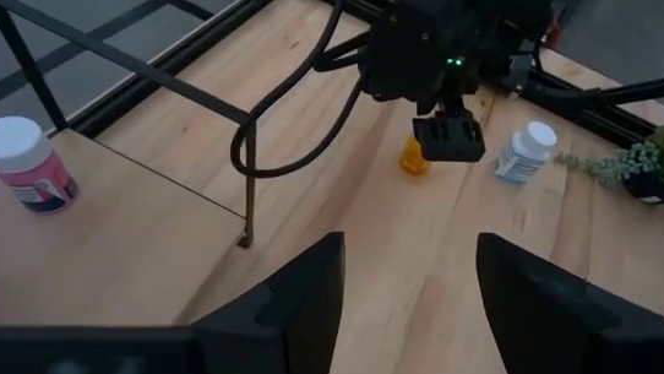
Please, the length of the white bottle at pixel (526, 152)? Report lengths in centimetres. 9cm
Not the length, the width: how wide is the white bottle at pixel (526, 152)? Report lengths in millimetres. 48mm
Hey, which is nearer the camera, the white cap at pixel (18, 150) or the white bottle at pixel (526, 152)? the white cap
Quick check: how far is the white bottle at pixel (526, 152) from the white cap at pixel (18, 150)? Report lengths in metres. 0.48m
